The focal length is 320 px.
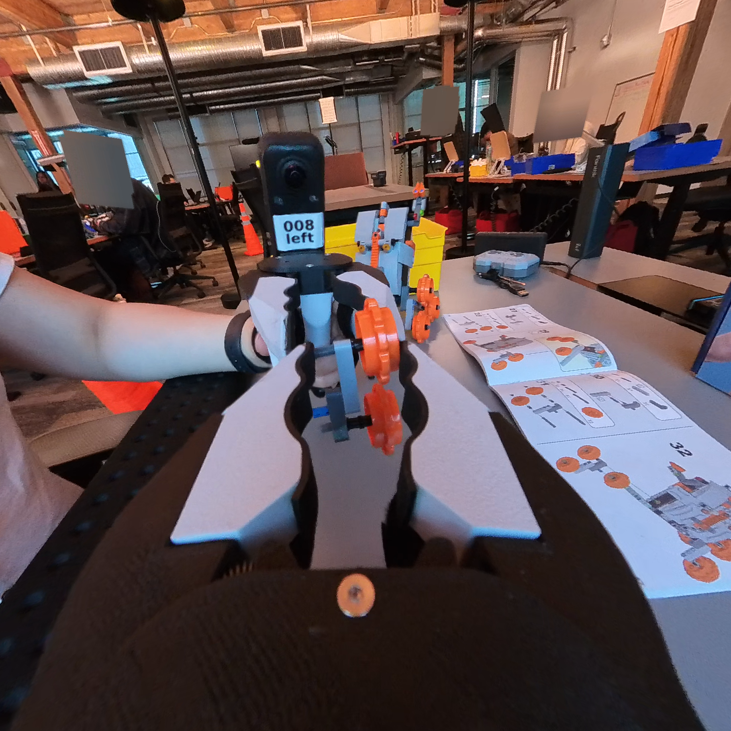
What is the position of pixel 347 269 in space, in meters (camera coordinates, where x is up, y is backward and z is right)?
(0.073, -0.245, -0.014)

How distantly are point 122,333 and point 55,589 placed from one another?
0.254m

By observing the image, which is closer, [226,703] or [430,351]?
[226,703]

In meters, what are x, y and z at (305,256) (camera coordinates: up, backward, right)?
(0.088, -0.262, -0.049)

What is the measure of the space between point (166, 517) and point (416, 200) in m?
0.457

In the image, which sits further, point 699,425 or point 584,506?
point 699,425

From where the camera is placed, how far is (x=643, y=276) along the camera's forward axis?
51.7cm

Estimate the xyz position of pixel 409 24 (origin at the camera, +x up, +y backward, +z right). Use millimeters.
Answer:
(5296, -5106, 677)

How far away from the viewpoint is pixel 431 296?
412 millimetres

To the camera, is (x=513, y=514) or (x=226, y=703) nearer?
(x=226, y=703)

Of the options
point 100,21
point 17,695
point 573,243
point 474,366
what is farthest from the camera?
point 100,21

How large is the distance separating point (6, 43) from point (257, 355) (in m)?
7.575

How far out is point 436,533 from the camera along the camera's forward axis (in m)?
0.069

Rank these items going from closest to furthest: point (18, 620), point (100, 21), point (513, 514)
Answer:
1. point (513, 514)
2. point (18, 620)
3. point (100, 21)

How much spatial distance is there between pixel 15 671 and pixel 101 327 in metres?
0.303

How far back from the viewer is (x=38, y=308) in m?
0.313

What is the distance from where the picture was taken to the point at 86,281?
6.967ft

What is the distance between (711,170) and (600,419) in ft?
7.865

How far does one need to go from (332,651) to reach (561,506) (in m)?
0.052

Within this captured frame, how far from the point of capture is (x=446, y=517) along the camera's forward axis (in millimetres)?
66

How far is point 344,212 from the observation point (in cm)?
162.0

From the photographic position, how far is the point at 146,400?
4.011 feet

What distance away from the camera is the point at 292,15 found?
5.004m
